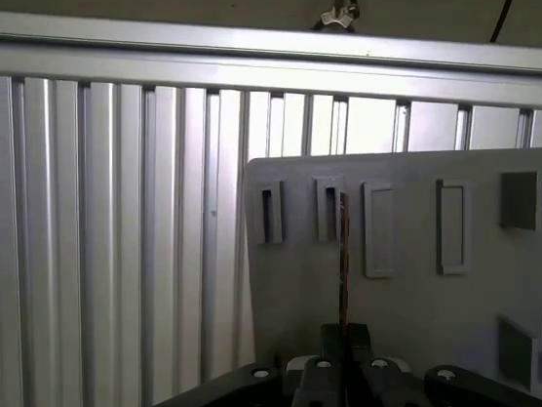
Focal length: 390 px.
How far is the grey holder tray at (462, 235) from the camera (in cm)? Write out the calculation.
True span ≈ 14.1 cm
Opposite edges: (424, 152), (424, 370)
Span in pixels = 370 − 152 = 218 px
Depth = focal length × true span / span in pixels = 390 × 14.1 / 218 = 25.2 cm
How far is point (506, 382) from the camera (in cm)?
24.9
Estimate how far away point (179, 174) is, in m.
0.242
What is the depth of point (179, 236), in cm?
24.7
